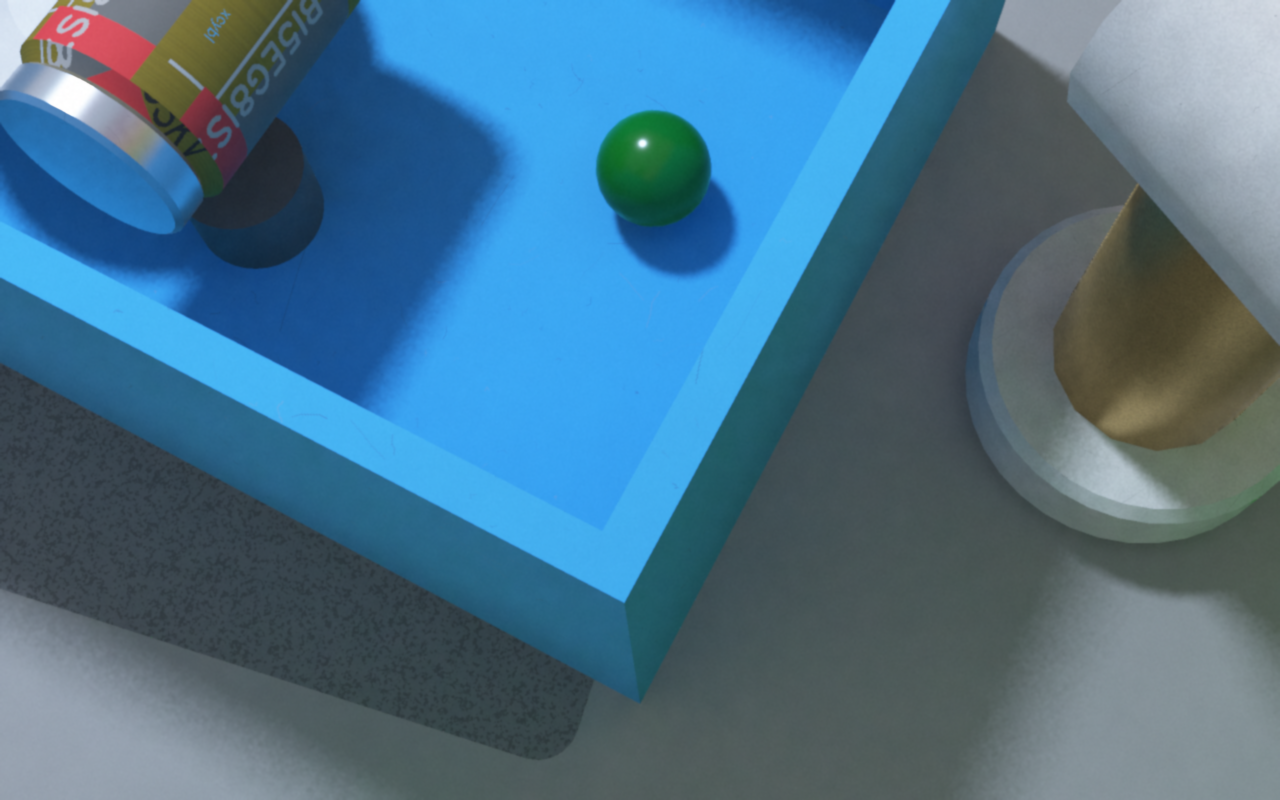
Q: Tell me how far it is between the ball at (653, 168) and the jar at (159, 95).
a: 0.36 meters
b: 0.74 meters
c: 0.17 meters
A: c
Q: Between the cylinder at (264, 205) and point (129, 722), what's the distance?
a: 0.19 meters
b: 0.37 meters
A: a
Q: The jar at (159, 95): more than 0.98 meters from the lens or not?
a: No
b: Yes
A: a
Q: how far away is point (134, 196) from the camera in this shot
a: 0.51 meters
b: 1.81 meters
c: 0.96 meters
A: a
